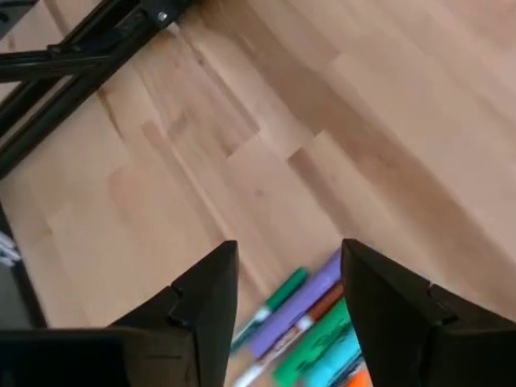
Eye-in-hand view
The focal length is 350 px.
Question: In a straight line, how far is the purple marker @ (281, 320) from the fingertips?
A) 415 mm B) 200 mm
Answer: B

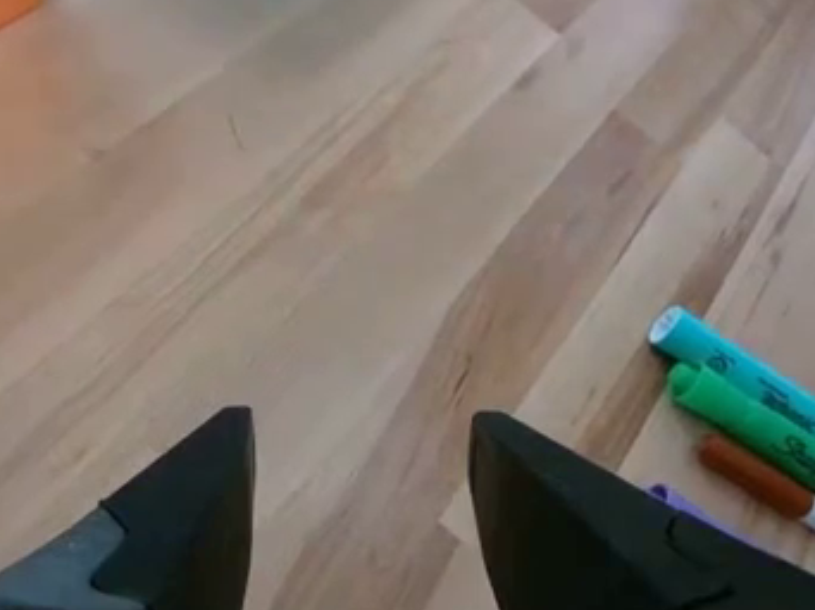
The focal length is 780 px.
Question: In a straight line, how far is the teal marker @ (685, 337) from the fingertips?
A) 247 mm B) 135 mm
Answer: A

